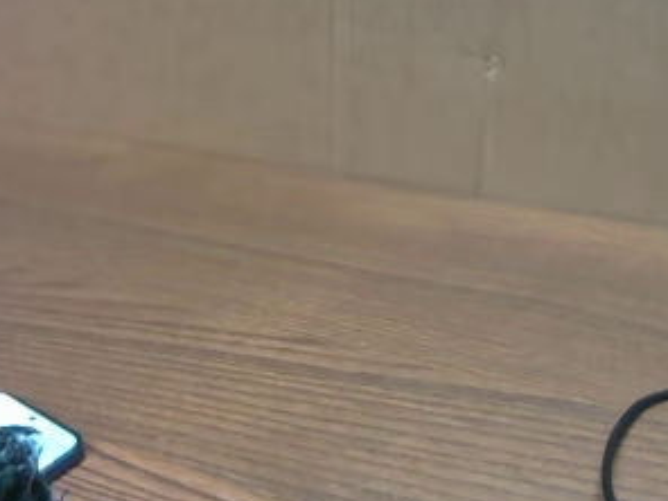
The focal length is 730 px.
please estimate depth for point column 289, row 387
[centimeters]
42.1 centimeters.
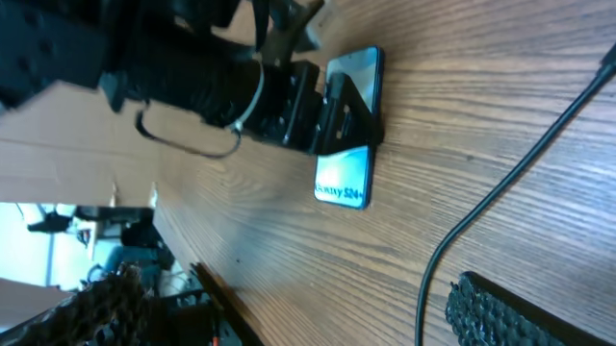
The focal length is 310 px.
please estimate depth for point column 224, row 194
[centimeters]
56.0 centimeters.
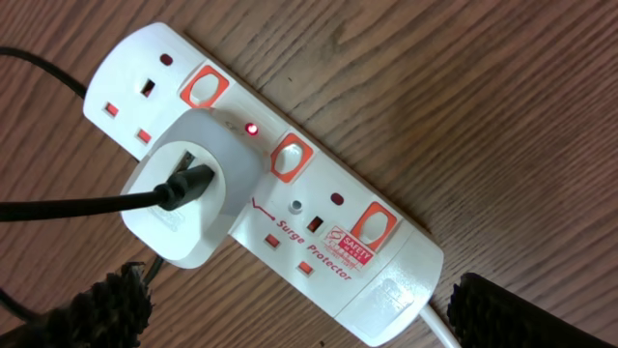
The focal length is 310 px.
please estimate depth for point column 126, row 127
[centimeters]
16.2 centimeters.
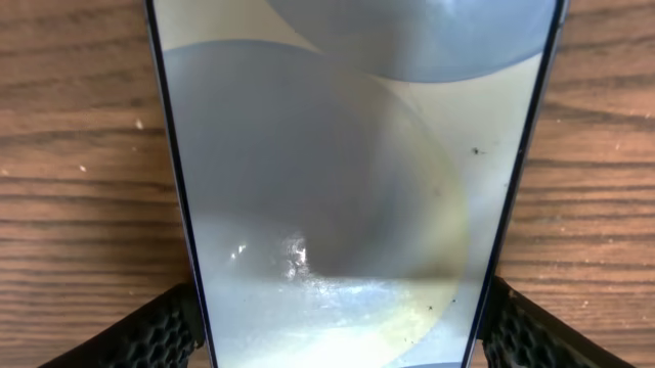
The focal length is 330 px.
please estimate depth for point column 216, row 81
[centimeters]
6.7 centimeters.
